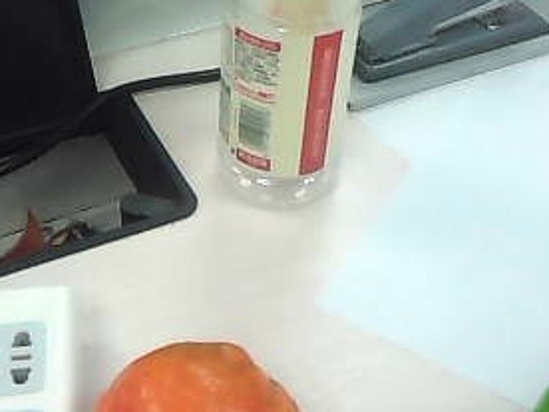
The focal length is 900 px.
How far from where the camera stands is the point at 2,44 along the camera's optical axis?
47.6cm

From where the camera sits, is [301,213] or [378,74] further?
[378,74]

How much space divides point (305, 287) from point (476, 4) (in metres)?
0.218

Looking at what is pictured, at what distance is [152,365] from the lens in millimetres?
307

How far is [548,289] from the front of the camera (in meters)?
0.434

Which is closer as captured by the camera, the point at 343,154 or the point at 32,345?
the point at 32,345

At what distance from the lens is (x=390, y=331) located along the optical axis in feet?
1.348

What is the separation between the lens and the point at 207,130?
0.504 meters

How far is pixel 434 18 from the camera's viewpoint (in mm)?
532

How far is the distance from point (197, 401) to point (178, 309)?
0.123 meters

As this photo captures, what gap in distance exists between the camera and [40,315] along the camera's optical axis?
361 millimetres

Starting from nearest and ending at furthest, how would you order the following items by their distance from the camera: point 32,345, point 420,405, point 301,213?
point 32,345
point 420,405
point 301,213

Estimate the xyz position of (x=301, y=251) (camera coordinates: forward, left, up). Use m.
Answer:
(0.442, -0.013, -0.022)

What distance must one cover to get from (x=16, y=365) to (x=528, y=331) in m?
0.224

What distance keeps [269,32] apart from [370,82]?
0.157m

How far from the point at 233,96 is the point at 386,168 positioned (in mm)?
107

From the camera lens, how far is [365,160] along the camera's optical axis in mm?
493

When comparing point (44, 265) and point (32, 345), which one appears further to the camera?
point (44, 265)

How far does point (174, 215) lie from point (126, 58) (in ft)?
0.468

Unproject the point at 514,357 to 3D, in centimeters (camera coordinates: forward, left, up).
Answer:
(40.5, -10.4, -6.6)

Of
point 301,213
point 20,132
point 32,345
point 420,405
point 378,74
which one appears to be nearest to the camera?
point 32,345

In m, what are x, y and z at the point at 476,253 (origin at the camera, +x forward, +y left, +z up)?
(0.448, -0.098, -0.023)

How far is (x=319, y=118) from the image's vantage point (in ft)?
1.392
